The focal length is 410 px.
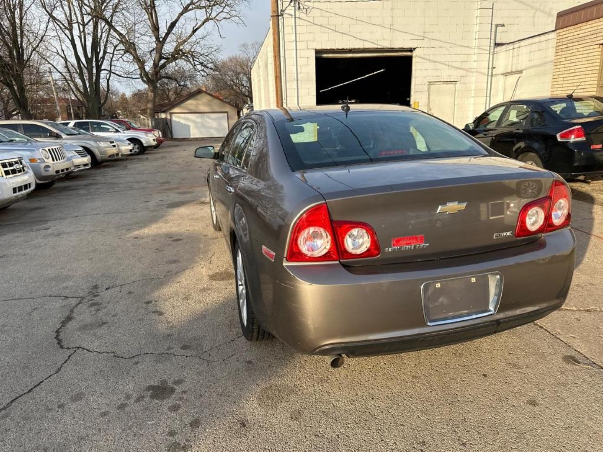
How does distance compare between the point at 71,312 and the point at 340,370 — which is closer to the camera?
the point at 340,370

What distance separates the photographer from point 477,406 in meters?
2.23

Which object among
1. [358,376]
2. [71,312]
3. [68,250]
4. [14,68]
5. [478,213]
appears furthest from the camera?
[14,68]

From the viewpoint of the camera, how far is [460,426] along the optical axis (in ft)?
6.86

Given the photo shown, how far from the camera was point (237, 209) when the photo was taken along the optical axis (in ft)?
9.73

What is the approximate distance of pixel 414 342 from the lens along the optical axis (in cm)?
207

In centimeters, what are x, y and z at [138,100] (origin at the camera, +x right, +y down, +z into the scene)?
(-2614, -2017, 6619)

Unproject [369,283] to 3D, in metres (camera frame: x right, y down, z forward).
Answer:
(0.32, 0.27, 1.96)

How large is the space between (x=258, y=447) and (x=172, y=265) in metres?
2.91

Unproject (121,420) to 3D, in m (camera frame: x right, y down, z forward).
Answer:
(-0.96, 1.04, 2.21)

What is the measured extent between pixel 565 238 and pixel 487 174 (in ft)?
2.09

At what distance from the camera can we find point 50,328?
10.6 feet

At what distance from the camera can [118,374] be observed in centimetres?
262

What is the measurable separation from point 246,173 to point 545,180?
194cm

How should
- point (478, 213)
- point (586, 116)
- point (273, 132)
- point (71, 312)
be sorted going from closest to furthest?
point (478, 213)
point (273, 132)
point (71, 312)
point (586, 116)

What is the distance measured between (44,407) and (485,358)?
2661 millimetres

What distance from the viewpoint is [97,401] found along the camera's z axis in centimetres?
236

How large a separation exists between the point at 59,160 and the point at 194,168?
16.5ft

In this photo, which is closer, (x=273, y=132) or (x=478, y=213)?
(x=478, y=213)

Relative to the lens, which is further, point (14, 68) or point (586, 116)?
point (14, 68)

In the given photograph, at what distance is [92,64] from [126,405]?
36.5 meters

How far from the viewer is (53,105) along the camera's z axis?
55.8 m

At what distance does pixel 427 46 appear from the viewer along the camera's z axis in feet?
50.4
